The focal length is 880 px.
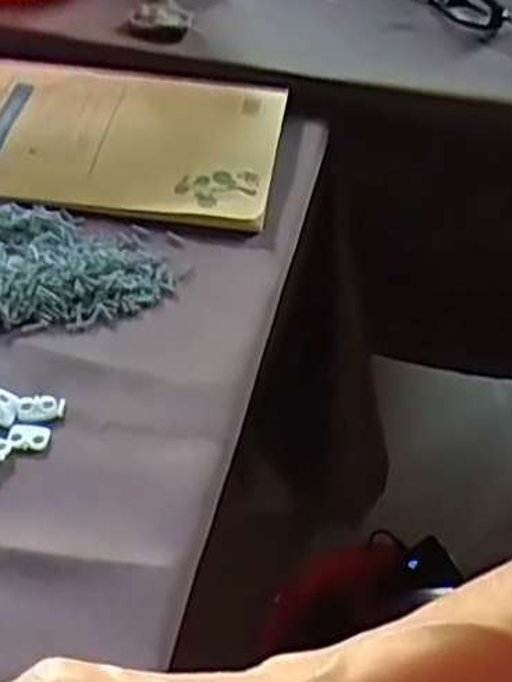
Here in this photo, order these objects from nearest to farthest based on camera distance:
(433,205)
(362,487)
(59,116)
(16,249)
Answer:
(16,249) → (59,116) → (433,205) → (362,487)

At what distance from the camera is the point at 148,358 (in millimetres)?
443

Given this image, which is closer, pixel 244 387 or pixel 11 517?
pixel 11 517

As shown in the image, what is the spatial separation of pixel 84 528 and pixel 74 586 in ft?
0.092

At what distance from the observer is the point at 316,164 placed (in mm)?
576

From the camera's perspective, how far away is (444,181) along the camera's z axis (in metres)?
0.651

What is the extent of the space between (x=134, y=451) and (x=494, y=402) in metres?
0.530

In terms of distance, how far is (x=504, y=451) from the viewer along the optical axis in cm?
89.1

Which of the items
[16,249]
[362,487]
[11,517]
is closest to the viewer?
[11,517]

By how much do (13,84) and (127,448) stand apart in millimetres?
314

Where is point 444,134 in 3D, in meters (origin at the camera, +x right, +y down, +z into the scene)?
(0.130, -0.140, 0.612)

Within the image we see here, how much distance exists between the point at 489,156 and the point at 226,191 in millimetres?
201

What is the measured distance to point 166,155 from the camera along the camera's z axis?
1.860 feet

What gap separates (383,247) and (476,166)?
0.403ft

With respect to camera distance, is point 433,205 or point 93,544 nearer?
point 93,544

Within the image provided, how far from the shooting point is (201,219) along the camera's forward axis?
523mm

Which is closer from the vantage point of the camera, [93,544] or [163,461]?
[93,544]

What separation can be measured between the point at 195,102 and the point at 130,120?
0.050 metres

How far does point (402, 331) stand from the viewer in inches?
31.70

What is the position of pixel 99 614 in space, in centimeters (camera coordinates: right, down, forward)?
(-6.3, 11.0, 34.3)

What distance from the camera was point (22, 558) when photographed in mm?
358

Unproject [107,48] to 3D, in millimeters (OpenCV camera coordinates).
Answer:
(-107, -211, 658)

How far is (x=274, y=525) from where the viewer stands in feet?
3.070
